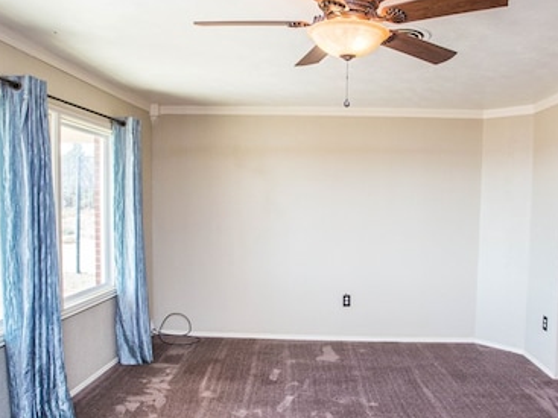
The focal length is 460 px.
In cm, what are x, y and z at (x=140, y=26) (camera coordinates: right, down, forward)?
(-75, -101, 267)

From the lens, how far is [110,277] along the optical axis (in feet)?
14.0

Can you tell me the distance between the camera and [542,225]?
3.96 m

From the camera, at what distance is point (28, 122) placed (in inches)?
111

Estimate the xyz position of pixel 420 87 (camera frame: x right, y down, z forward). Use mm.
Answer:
(1164, -991, 3719)

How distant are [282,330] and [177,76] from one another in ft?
8.93

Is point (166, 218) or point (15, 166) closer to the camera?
point (15, 166)

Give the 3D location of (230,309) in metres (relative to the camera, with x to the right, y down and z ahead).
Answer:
(-0.50, 1.08, 4.95)

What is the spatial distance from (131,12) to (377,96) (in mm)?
2328

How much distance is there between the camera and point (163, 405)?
131 inches

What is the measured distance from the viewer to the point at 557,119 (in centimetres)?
379

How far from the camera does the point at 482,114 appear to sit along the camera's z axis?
180 inches

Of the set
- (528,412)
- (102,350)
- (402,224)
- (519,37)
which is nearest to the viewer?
(519,37)

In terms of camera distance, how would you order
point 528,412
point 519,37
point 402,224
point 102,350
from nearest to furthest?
point 519,37
point 528,412
point 102,350
point 402,224

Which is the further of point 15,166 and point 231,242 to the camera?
point 231,242

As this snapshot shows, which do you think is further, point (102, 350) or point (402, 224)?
point (402, 224)

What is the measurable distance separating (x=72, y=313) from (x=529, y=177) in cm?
412

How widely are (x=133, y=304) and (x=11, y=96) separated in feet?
6.79

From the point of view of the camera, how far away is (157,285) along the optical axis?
5034mm

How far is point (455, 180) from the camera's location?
465 centimetres

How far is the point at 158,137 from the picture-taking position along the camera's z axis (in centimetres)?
501

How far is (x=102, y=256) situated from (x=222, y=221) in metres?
1.23

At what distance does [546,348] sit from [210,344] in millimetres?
3154
